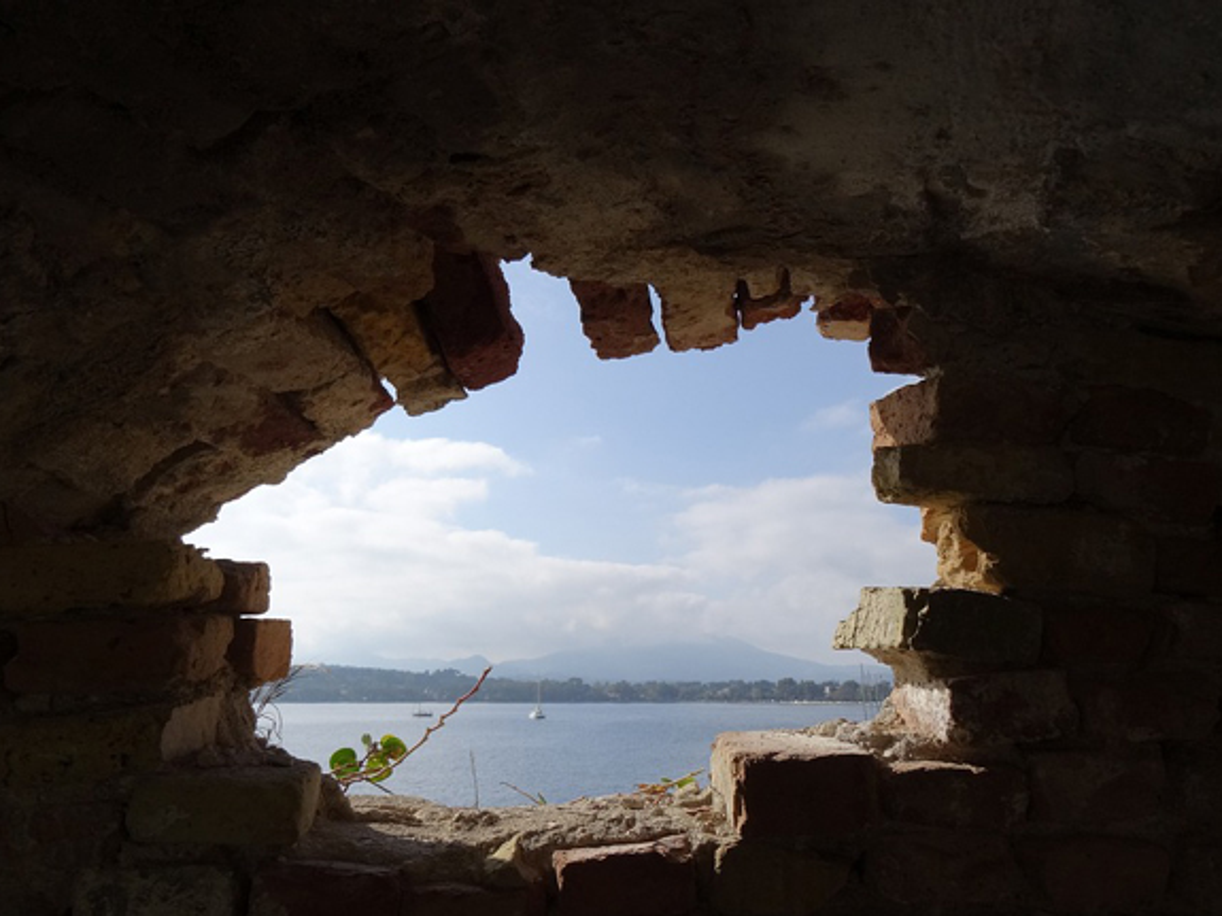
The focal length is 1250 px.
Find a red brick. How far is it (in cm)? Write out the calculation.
Pixel: (117, 657)
Opposite edges: (5, 666), (226, 647)
Size in pixels = sqrt((226 - 5)^2 + (666 - 647)^2) = 222 px
True size ≈ 23.7 cm
Depth = focal length * true size / size in pixels = 1250 * 23.7 / 222 = 133.4 cm
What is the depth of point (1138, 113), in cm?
122.1
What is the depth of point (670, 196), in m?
1.330
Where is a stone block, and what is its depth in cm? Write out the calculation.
Pixel: (1040, 551)
Opposite edges: (925, 538), (1152, 562)
Size in pixels = sqrt((1152 - 925)^2 + (562 - 538)^2) = 228 px
True size ≈ 25.6 cm
Depth = focal length * true size / size in pixels = 1250 * 25.6 / 228 = 140.4 cm
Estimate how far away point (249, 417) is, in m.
1.482
